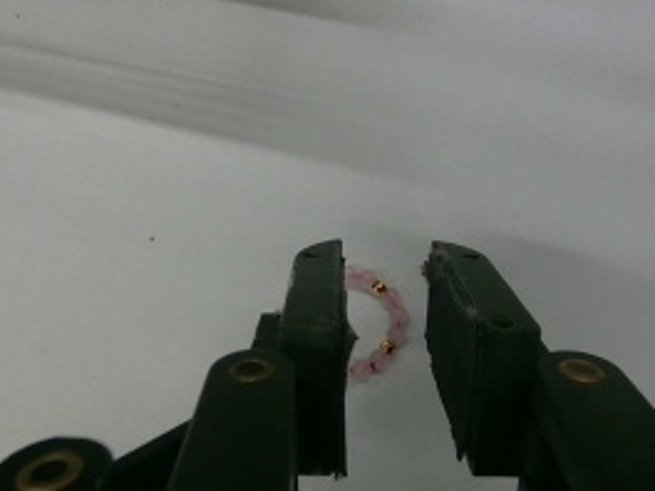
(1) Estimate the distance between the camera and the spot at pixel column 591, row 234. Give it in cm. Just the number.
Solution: 12.7
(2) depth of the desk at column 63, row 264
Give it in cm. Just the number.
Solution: 14.3
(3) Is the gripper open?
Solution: Yes, there is a gap between its two jaws.
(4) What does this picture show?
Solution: The two black jaws of a gripper are held open over a pale surface, with a pink beaded loop with gold-coloured beads partly visible between them.
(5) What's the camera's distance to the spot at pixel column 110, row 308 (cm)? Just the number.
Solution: 13.9
